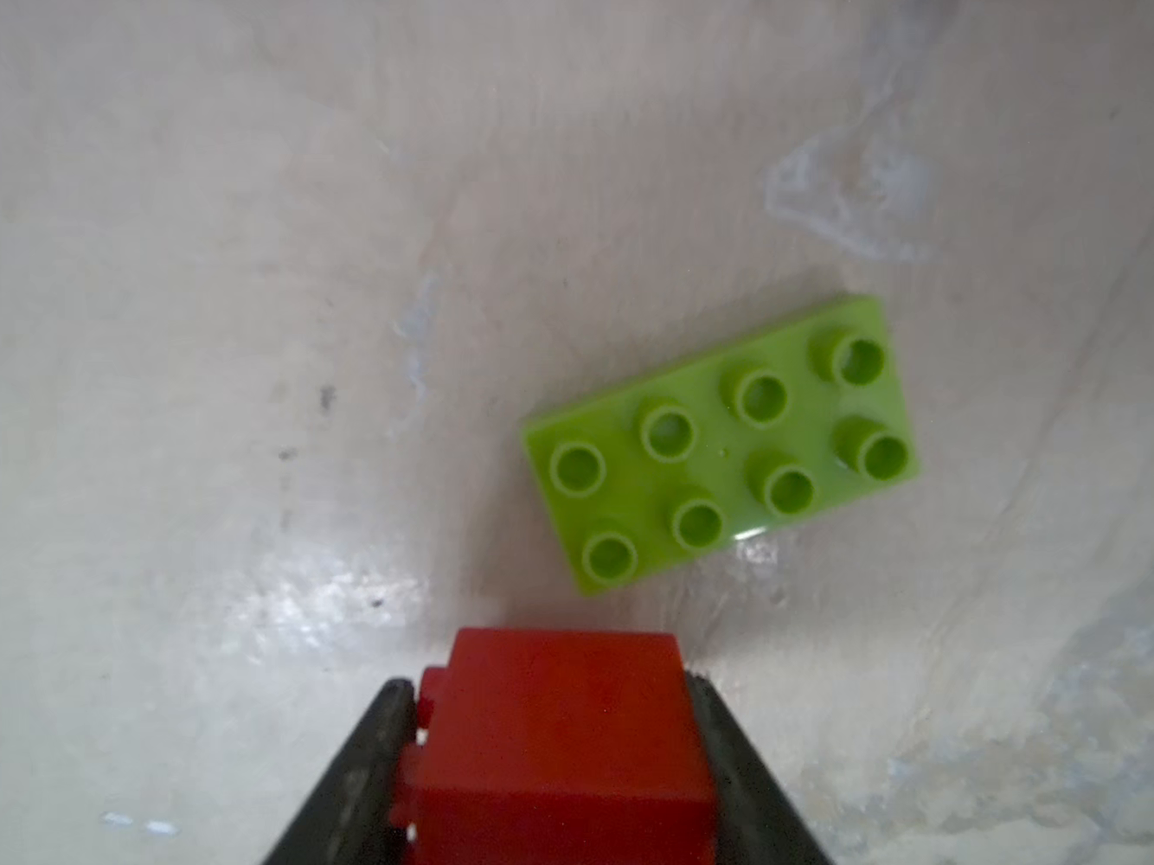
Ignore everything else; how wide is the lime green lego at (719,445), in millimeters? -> Around 31 millimeters across.
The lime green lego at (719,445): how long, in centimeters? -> Around 6.3 centimeters long.
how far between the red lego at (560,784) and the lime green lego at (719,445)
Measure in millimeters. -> Around 55 millimeters, point to point.
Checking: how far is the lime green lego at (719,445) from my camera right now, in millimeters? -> 101 millimeters from the camera.
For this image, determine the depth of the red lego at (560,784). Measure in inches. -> 2.9 inches, roughly.
